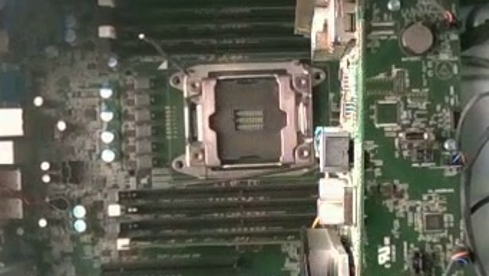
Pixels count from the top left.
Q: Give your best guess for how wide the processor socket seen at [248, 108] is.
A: 8.3 centimetres
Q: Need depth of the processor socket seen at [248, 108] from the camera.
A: 37.4 centimetres
